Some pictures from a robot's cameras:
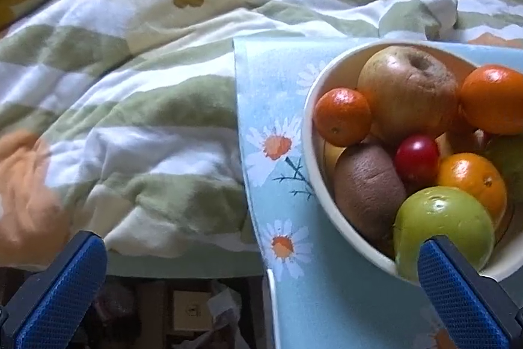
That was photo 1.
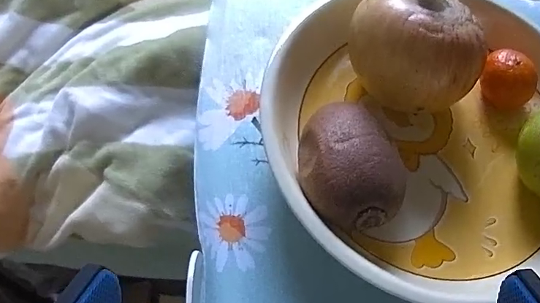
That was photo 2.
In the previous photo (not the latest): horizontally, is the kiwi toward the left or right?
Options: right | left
right
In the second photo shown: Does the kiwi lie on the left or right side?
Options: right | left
right
